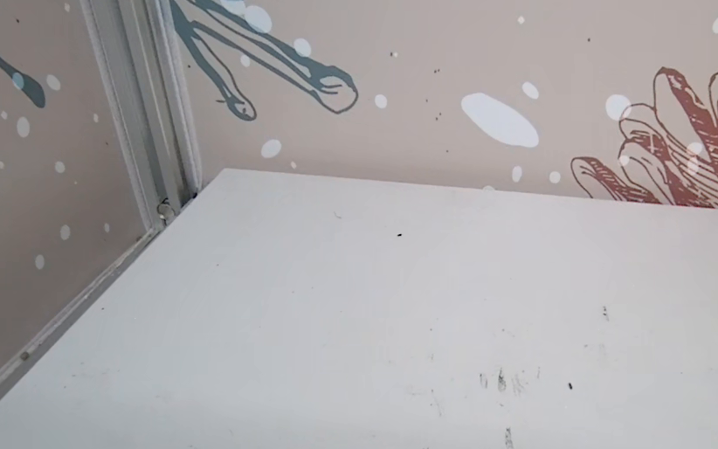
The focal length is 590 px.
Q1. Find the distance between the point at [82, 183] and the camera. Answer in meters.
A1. 0.467 meters

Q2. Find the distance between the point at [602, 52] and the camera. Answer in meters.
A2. 0.434 meters

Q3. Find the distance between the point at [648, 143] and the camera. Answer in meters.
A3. 0.447 meters

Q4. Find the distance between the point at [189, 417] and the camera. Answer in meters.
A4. 0.279 meters

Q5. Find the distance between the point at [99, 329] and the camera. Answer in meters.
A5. 0.341 meters

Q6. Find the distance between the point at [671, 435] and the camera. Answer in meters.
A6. 0.244 meters

